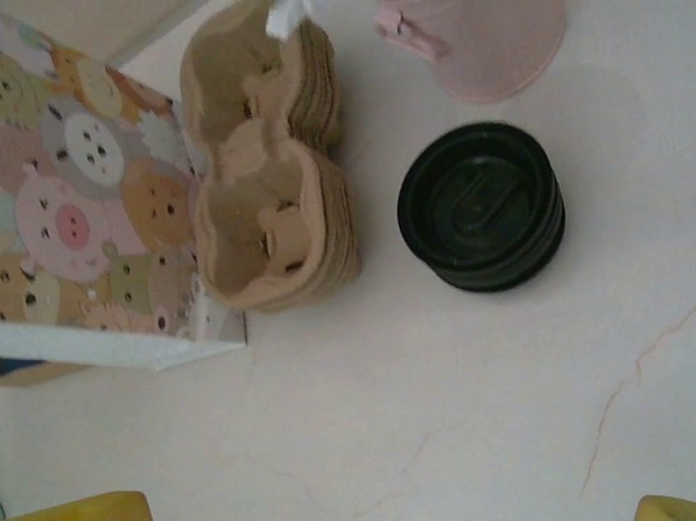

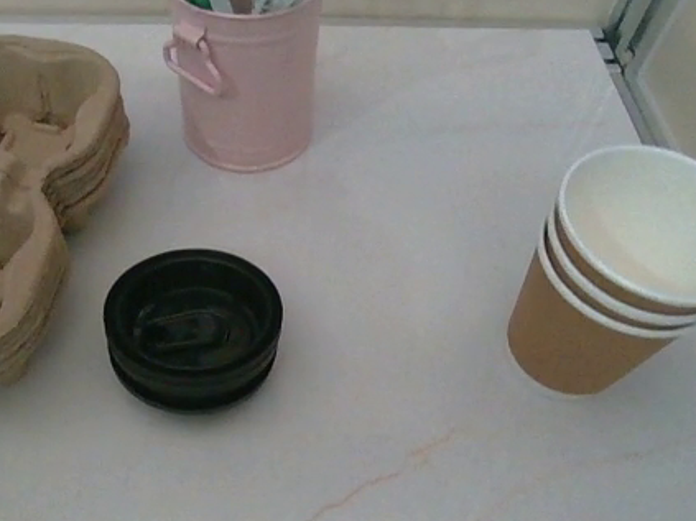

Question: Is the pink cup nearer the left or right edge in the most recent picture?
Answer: Left.

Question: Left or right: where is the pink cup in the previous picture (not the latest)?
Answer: Right.

